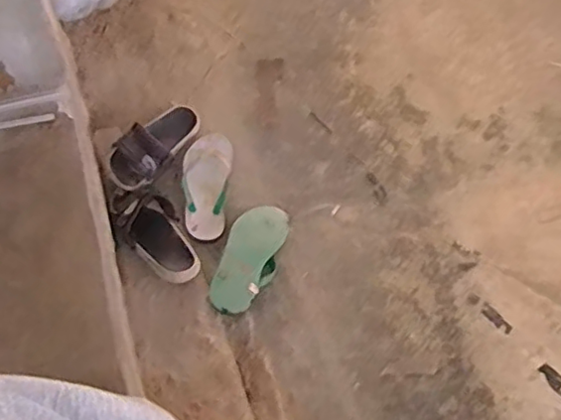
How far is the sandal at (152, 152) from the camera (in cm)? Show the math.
Edge pixels: (187, 106), (114, 184)
Physical span ~ 22.0 cm
Apparent span = sqrt((187 - 114)**2 + (184 - 106)**2) = 107 px
Focal length ~ 630 px
Depth = focal length * physical span / apparent span = 630 * 22.0 / 107 = 129.5 cm
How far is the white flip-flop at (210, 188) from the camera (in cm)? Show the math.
Edge pixels: (211, 133), (198, 241)
Physical span ~ 22.1 cm
Apparent span = sqrt((211 - 198)**2 + (241 - 133)**2) = 109 px
Depth = focal length * physical span / apparent span = 630 * 22.1 / 109 = 127.7 cm
